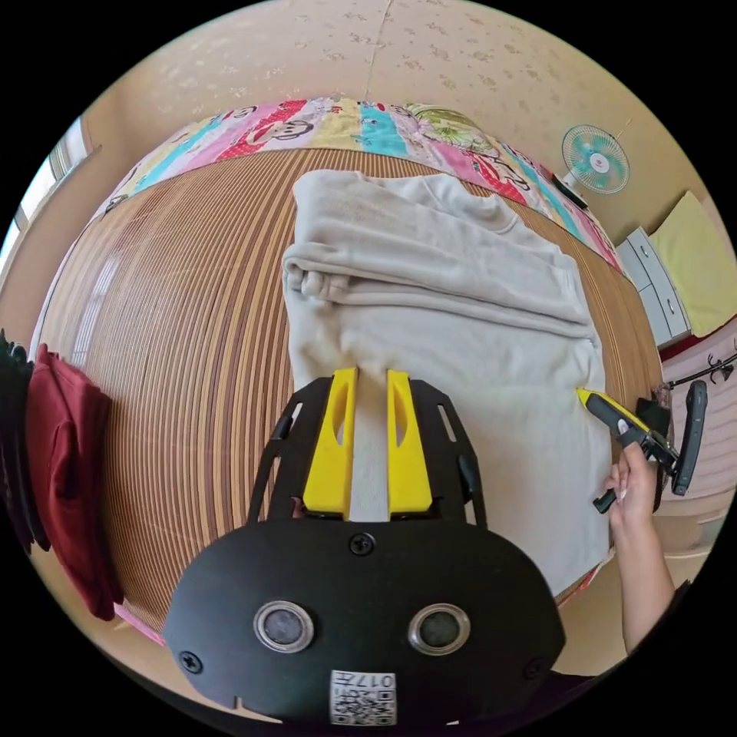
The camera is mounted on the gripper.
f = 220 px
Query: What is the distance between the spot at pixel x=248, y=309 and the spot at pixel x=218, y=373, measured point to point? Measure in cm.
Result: 7.3
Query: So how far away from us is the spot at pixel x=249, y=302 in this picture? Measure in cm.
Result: 19.9
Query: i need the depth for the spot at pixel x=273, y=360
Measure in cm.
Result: 19.0
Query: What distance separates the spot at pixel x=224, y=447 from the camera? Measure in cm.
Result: 16.3
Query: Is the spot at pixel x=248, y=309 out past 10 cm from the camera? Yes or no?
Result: yes
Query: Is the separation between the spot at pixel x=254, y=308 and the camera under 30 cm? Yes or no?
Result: yes
